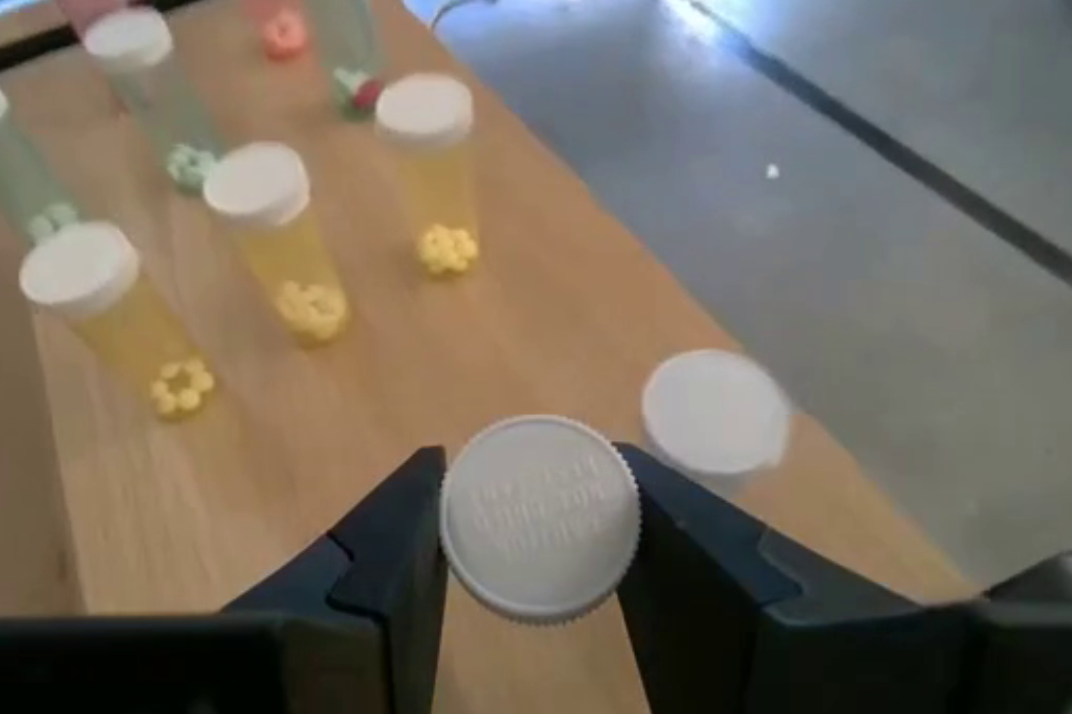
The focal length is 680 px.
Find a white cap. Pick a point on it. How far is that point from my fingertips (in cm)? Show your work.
Where the fingertips would meet: pixel (533, 471), depth: about 10.9 cm
White cap: pixel (541, 461), depth: about 8.8 cm
Forward = object depth - fingertip depth = 8.8 - 10.9 = -2.1 cm
Right of the fingertips: about -0.1 cm
Down from the fingertips: about -0.5 cm
Distance = sqrt(forward^2 + right^2 + down^2) = sqrt((-2.1)^2 + (-0.1)^2 + (-0.5)^2) = 2.2 cm
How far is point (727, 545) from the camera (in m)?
0.07
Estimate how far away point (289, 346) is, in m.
0.22
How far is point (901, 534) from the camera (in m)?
0.17
